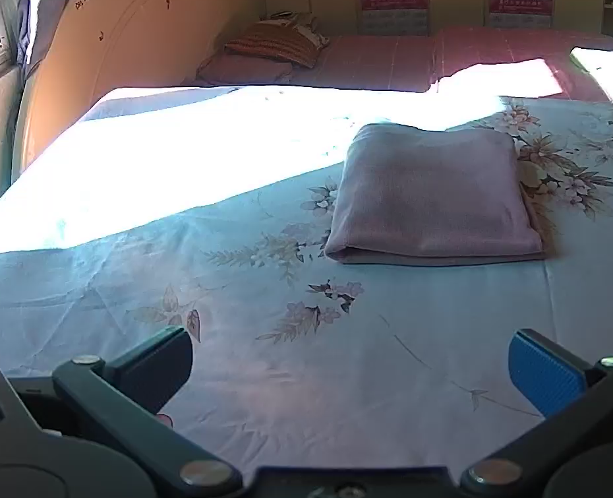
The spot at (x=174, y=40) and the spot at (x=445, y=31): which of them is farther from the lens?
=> the spot at (x=445, y=31)
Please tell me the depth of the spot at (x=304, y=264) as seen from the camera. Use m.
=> 0.56 m
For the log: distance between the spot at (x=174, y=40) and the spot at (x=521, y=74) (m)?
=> 1.31 m
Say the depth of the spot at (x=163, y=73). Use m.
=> 1.68 m
